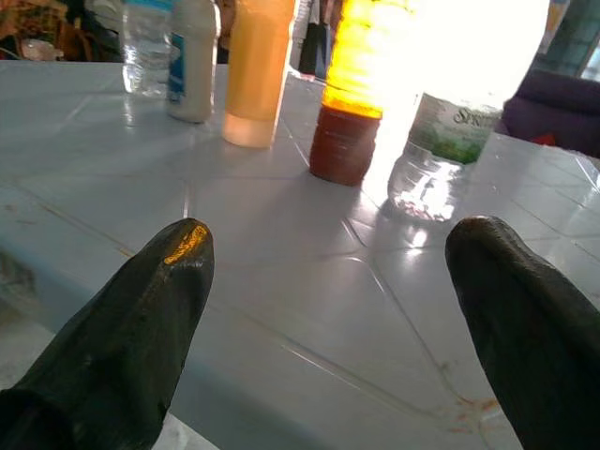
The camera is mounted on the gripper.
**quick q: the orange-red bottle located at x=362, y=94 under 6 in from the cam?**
no

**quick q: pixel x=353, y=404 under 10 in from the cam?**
yes

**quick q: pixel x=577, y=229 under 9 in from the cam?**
no

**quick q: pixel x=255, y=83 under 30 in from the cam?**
yes

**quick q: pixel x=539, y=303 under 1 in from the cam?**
no

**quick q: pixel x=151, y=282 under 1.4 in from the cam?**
no

